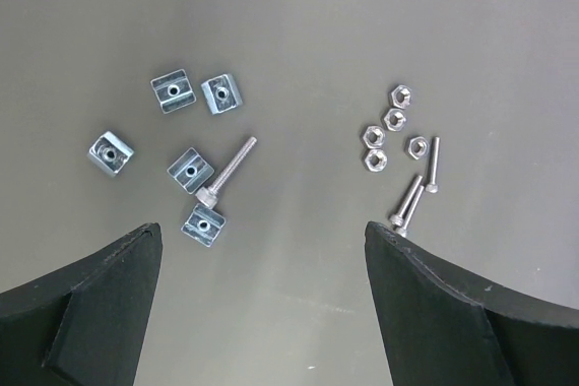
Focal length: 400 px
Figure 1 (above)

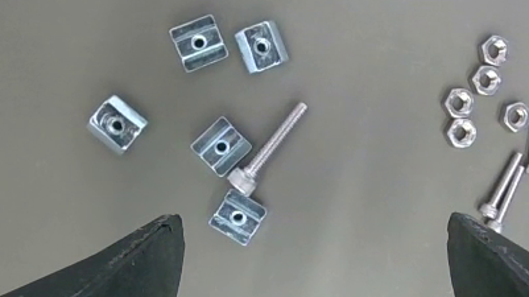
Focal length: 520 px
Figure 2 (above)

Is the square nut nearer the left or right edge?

left

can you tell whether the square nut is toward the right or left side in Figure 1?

left

